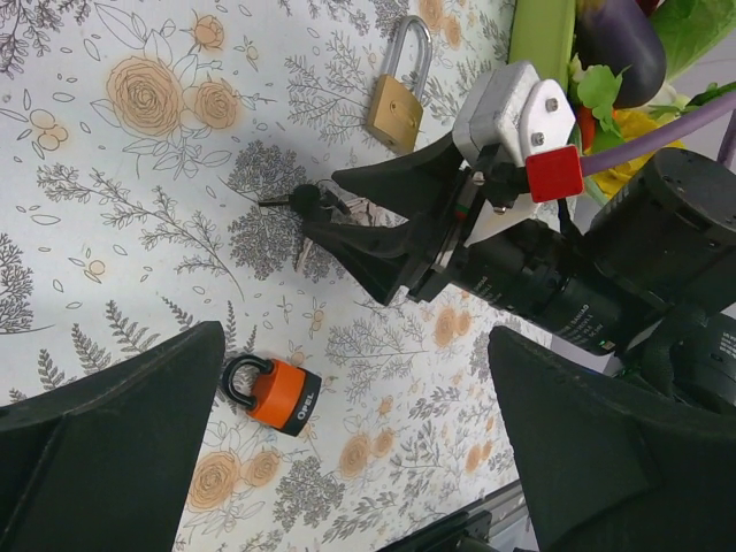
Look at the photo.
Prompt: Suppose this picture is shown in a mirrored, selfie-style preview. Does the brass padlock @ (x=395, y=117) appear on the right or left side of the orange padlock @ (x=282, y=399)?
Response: Left.

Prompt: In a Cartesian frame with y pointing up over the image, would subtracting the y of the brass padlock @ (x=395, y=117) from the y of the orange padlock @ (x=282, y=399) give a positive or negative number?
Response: Negative.

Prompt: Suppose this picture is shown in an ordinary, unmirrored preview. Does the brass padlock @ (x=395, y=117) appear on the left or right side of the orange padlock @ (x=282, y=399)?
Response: Right.

